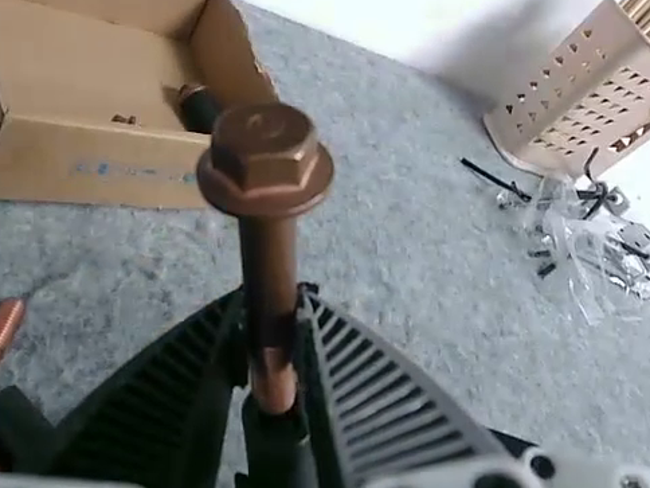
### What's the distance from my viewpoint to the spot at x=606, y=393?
44.3 centimeters

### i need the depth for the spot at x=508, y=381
38.4 centimeters

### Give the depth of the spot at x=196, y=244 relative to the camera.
30.1 centimeters

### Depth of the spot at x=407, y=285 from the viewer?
38.3 centimeters

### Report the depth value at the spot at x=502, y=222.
51.7 centimeters

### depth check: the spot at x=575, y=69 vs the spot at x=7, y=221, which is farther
the spot at x=575, y=69

